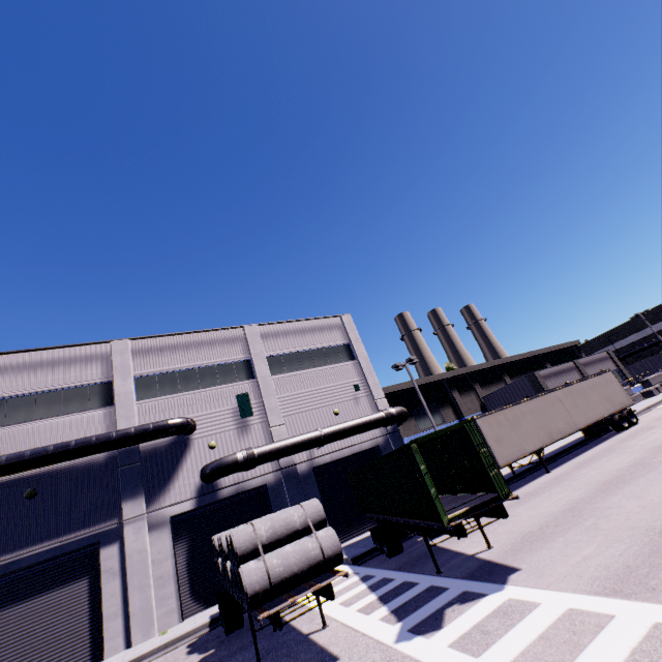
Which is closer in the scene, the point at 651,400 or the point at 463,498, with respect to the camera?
the point at 463,498

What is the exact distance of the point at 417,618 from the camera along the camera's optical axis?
25.3 feet

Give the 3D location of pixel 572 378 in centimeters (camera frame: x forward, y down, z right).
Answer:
(3769, 536, 2750)

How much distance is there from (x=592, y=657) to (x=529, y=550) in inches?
194

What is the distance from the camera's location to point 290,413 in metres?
21.8

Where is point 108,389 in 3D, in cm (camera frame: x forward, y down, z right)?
(1886, 333, -1270)

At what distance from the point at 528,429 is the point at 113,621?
73.4 ft

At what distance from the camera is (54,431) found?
16906 millimetres

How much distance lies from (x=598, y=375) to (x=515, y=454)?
39.6ft

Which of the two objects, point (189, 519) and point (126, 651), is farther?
point (189, 519)

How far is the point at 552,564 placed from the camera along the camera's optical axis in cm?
780

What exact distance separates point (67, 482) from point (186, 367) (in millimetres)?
7893

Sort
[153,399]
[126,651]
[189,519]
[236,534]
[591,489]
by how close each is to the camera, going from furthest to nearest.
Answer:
[153,399] > [189,519] > [126,651] > [591,489] > [236,534]

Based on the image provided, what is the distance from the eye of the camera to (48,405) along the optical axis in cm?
1747

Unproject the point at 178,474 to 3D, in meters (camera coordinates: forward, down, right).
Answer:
(17.84, 7.72, -8.22)

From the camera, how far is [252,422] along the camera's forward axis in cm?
2062

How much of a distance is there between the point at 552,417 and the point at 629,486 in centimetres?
994

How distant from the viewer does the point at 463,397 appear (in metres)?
41.1

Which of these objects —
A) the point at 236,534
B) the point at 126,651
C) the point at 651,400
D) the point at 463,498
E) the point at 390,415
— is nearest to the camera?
the point at 236,534

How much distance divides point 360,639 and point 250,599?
2959 millimetres

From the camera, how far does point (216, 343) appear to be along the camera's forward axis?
22453 millimetres

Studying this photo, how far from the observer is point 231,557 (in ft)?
29.0

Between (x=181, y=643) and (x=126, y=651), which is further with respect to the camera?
(x=126, y=651)
